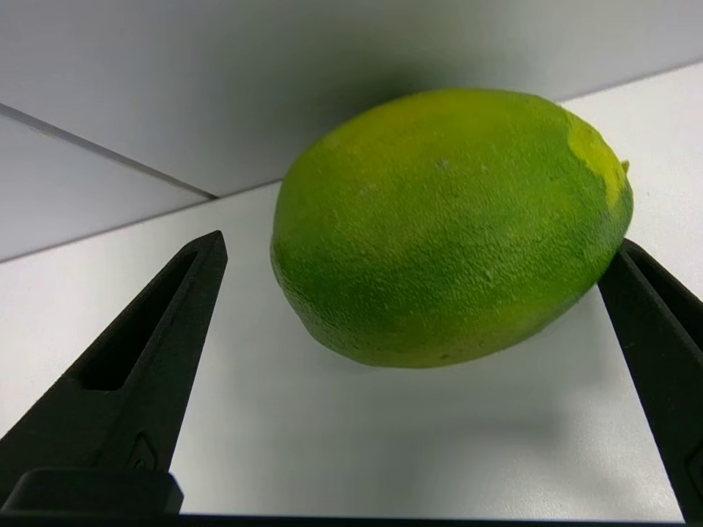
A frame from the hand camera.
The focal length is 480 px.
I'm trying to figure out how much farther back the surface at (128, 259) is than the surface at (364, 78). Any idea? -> About 7.3 centimetres
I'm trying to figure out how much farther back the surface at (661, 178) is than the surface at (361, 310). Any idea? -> About 4.5 centimetres
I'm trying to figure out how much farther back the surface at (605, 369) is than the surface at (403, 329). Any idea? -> About 4.3 centimetres
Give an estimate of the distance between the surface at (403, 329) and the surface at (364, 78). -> About 6.3 centimetres
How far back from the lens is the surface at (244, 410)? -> About 16.8 centimetres
